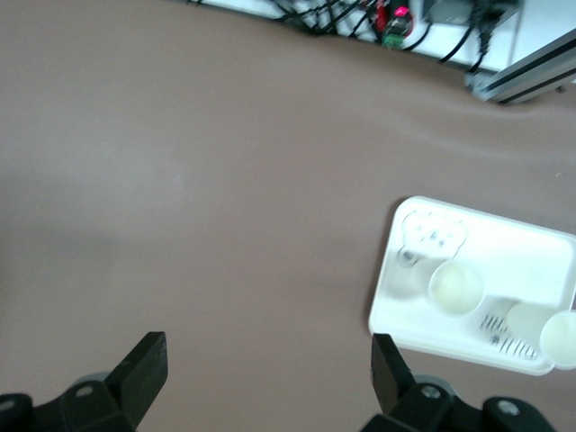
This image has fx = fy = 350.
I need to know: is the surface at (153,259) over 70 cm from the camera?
no

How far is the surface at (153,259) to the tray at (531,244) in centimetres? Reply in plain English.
Just about 57.2 cm.

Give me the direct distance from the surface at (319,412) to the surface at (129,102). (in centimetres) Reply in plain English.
53.5 cm

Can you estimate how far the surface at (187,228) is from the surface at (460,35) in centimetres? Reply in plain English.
Straight line: 50.5 cm.

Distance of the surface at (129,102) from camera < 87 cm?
yes

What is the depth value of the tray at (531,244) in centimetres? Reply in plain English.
That's 53.6 cm.

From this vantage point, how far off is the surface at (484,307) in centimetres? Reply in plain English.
53.4 cm or so.

